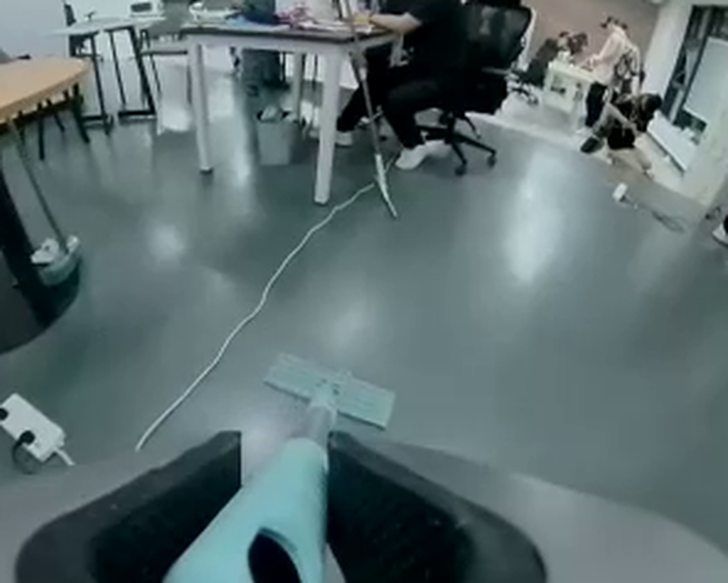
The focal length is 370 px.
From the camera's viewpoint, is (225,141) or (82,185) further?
(225,141)

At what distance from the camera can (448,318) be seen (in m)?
1.315

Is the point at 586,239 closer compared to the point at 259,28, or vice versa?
the point at 259,28

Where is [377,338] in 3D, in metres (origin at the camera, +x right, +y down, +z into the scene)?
(0.044, 0.149, 1.195)

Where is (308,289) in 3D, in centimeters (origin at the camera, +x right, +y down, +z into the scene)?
(-19.3, -0.7, 129.8)

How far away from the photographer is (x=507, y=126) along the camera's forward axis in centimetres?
322.5

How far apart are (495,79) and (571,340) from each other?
1501mm

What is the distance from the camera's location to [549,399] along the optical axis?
1.134 m

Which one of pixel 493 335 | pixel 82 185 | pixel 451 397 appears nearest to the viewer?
pixel 451 397

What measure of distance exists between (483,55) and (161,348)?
2.109 meters

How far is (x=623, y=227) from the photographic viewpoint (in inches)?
83.79

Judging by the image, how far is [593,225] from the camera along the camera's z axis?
2.057m

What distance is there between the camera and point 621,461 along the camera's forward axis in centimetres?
100.2

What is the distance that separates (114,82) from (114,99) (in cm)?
57.3

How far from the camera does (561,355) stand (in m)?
1.278

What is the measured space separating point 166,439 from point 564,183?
107.59 inches

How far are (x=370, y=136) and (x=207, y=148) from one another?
1175mm

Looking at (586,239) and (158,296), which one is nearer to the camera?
(158,296)

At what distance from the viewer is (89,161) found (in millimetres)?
1715

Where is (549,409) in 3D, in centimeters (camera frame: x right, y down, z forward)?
(57.3, 36.6, 110.7)

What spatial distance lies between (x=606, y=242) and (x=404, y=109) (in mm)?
1327

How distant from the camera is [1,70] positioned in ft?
2.285

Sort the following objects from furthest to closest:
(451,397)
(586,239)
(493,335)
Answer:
(586,239) → (493,335) → (451,397)
